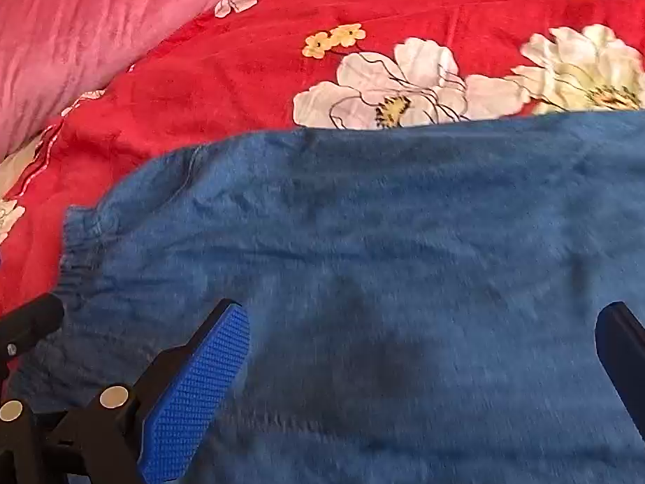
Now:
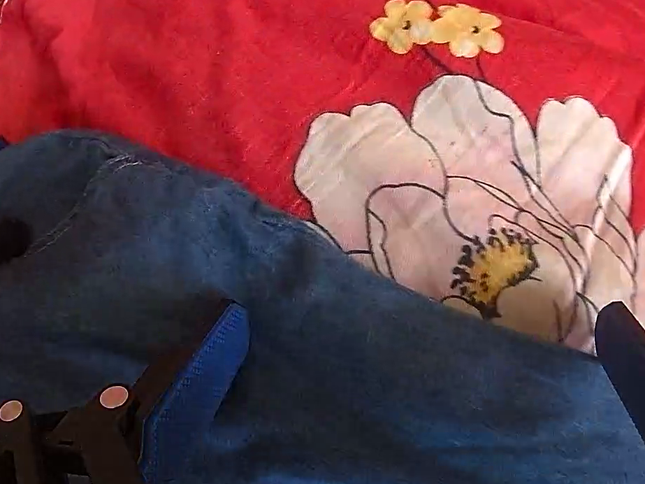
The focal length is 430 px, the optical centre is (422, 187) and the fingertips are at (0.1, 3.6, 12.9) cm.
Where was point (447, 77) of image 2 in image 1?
[345, 57]
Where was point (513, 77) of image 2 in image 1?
[375, 43]
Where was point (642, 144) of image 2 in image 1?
[454, 43]
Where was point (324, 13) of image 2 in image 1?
[278, 57]
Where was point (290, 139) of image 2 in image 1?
[286, 109]
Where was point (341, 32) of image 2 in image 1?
[290, 61]
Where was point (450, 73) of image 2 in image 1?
[346, 55]
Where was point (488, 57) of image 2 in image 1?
[360, 41]
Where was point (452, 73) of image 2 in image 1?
[347, 54]
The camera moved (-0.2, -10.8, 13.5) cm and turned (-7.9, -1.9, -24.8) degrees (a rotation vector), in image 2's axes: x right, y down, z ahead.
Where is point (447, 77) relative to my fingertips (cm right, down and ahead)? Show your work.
Match in image 1: (345, 57)
Lens distortion: too large to triangulate
Depth by eye ~ 15.0 cm
Right of the camera = (x - centre x) * depth / focal length = (447 - 422) * 15.0 / 430 = 0.9 cm
Down from the camera = (y - centre y) * depth / focal length = (77 - 187) * 15.0 / 430 = -3.8 cm
From the fingertips = (right, down, depth) - fingertips = (0.9, -3.8, 15.0) - (0.1, 3.6, 12.9) = (0.8, -7.4, 2.1) cm
Would closing now pinch that exact spot? no
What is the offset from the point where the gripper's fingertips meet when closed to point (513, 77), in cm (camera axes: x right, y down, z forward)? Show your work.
Match in image 1: (375, 43)
Lens distortion: too large to triangulate
Depth by eye ~ 15.2 cm
Right of the camera = (x - centre x) * depth / focal length = (513 - 422) * 15.2 / 430 = 3.2 cm
Down from the camera = (y - centre y) * depth / focal length = (77 - 187) * 15.2 / 430 = -3.9 cm
From the fingertips = (right, down, depth) - fingertips = (3.2, -3.9, 15.2) - (0.1, 3.6, 12.9) = (3.1, -7.5, 2.3) cm
Would closing now pinch that exact spot? no
